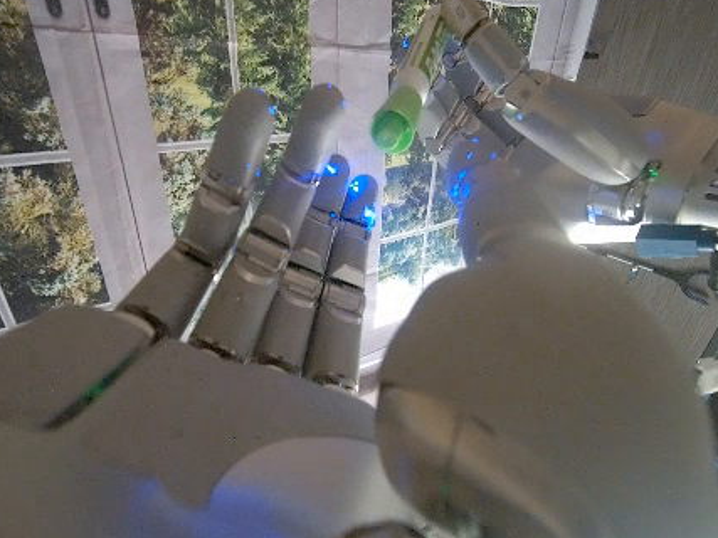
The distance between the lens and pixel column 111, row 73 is 42.0 cm.
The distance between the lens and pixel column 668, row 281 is 155.8 cm.
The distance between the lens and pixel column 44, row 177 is 41.7 cm.
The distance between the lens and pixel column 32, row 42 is 37.1 cm.
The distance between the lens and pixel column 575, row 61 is 83.8 cm.
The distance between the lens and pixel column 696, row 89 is 151.5 cm.
